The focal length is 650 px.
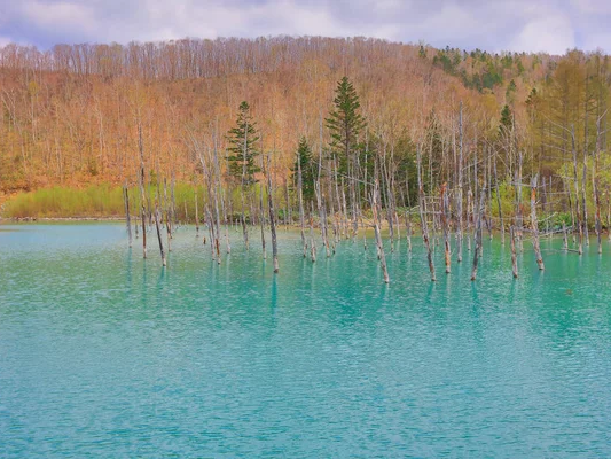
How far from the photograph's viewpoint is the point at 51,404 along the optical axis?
14.3 m

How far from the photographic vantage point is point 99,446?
1213cm

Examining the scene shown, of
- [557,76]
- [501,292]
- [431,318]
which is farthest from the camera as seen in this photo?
[557,76]

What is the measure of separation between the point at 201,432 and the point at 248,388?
264 centimetres

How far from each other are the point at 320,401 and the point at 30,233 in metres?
55.0

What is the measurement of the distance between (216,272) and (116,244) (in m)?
18.0

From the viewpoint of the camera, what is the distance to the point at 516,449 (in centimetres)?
1192

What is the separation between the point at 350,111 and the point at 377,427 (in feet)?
153

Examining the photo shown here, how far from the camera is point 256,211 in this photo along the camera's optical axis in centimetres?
7221

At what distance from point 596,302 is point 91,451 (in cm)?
2038

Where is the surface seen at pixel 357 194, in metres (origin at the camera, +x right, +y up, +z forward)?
(4.67, 3.16, 58.89)

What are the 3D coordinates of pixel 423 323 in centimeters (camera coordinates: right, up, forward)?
(401, -317, 2211)

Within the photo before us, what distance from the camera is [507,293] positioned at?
1082 inches

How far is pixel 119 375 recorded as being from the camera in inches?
644

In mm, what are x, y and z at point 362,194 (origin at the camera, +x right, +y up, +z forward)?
(5650, 3447, 64163)

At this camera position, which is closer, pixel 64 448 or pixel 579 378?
pixel 64 448

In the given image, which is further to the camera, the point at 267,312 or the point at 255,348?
the point at 267,312

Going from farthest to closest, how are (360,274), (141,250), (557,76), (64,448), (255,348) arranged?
1. (557,76)
2. (141,250)
3. (360,274)
4. (255,348)
5. (64,448)

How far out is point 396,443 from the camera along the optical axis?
40.2 ft

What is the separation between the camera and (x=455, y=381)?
15.7 m

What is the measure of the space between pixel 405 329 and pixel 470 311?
4.04 meters

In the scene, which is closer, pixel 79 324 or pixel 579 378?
pixel 579 378

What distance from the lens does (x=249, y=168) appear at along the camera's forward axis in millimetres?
62649
